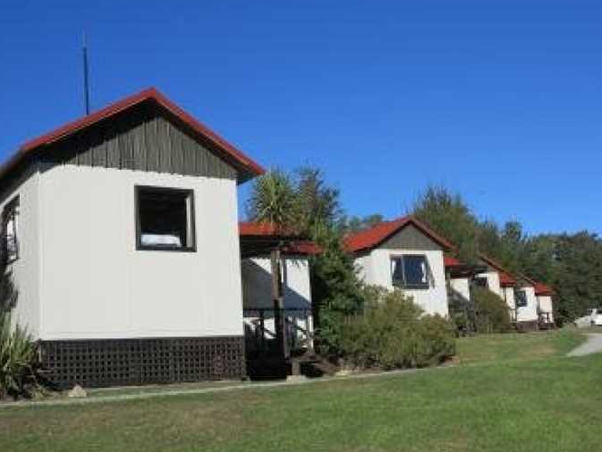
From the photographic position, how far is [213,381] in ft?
71.2

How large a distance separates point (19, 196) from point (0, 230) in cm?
196

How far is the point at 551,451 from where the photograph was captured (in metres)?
11.5

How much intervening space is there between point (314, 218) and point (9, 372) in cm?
1362

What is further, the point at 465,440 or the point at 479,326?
the point at 479,326

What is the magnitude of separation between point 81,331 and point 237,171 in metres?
5.56

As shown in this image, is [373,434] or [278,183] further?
[278,183]

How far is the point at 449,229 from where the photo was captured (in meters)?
57.1

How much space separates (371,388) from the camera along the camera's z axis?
53.6 feet

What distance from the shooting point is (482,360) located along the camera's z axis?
2737 cm

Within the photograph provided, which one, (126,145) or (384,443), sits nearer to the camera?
(384,443)

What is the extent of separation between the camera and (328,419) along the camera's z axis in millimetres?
12957

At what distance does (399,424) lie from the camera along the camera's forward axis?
1258 cm

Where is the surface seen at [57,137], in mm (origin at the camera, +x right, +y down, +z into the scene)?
(-5146, -1862, 20605)

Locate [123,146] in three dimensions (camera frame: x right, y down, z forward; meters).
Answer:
(-3.97, -1.77, 21.78)

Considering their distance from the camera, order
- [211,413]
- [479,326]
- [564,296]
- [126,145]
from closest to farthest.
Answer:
[211,413] → [126,145] → [479,326] → [564,296]

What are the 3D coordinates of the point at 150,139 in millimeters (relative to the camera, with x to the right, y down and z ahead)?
(-3428, -1967, 22191)

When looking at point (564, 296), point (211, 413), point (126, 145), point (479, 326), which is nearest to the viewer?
point (211, 413)

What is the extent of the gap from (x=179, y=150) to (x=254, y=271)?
7.27 metres

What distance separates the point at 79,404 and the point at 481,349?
18362 mm

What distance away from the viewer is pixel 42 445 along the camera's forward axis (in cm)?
1219

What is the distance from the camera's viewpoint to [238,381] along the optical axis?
2183 cm

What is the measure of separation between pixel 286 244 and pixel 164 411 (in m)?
12.1
